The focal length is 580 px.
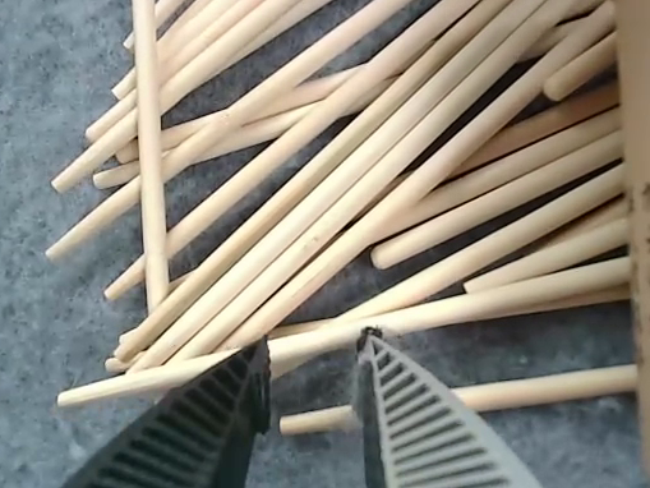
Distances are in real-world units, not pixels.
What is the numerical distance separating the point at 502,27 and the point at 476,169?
1.27 inches

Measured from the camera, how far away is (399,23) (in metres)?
0.151

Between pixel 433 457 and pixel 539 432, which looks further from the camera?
pixel 539 432

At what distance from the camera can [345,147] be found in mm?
136

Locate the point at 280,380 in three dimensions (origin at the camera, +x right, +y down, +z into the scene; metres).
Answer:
(-0.011, 0.034, 0.142)

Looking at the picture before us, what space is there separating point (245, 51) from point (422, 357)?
8.9 centimetres

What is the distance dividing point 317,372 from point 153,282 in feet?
0.148

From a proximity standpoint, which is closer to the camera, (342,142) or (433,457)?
(433,457)

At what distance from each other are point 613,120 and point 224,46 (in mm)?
93

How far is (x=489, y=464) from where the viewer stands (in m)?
0.086

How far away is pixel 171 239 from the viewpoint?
0.140m

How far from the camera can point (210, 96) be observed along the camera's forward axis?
156 mm

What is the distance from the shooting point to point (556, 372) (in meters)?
0.134

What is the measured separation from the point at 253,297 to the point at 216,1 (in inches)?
3.07

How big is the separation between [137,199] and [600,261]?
109 millimetres

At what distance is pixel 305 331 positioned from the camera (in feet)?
0.454

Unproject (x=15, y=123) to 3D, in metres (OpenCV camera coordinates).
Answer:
(-0.087, -0.034, 0.161)

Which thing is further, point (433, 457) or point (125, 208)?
point (125, 208)

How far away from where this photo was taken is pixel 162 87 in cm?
14.5

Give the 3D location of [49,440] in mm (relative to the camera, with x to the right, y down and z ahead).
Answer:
(-72, 51, 147)

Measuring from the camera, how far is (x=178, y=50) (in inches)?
5.84
